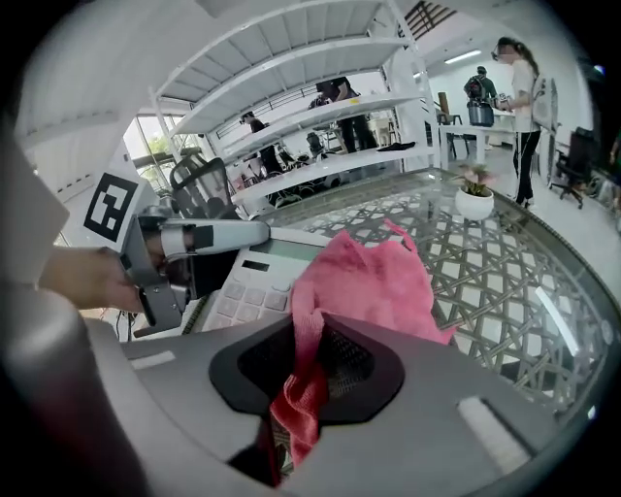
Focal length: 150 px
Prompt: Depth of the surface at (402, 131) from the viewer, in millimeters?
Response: 1124

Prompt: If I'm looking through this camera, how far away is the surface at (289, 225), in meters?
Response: 0.387

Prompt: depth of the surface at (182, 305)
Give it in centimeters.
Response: 11.2

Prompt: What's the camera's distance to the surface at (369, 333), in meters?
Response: 0.066

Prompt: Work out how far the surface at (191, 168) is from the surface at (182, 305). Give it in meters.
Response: 1.167

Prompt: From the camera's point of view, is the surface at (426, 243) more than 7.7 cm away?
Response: Yes.

